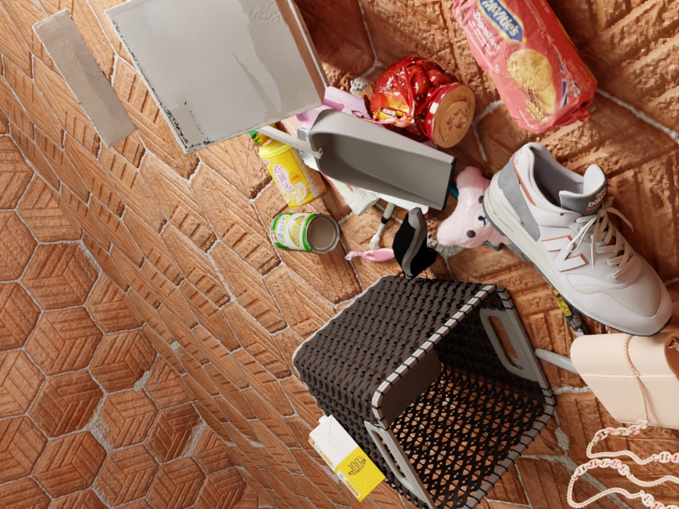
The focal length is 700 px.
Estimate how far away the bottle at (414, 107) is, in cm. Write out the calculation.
Edges: (377, 80), (472, 121)
Physical span across the view ≈ 11.3 cm
Span in pixels = sqrt((472 - 377)^2 + (121 - 80)^2) = 103 px
Distance from the camera = focal length * physical span / span in pixels = 700 * 11.3 / 103 = 76.8 cm
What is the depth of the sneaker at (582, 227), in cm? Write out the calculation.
Edges: (510, 156), (669, 321)
Physical span across the view ≈ 23.0 cm
Span in pixels = sqrt((669 - 510)^2 + (321 - 156)^2) = 229 px
Distance from the camera = focal length * physical span / span in pixels = 700 * 23.0 / 229 = 70.3 cm
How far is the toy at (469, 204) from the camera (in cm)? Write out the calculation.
Edges: (472, 166), (472, 248)
Physical span across the view ≈ 9.7 cm
Span in pixels = 248 - 166 = 82 px
Distance from the camera = focal length * physical span / span in pixels = 700 * 9.7 / 82 = 82.8 cm
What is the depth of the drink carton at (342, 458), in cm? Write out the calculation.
Edges: (318, 420), (376, 487)
Physical span across the view ≈ 12.6 cm
Span in pixels = sqrt((376 - 318)^2 + (487 - 420)^2) = 89 px
Distance from the camera = focal length * physical span / span in pixels = 700 * 12.6 / 89 = 99.1 cm
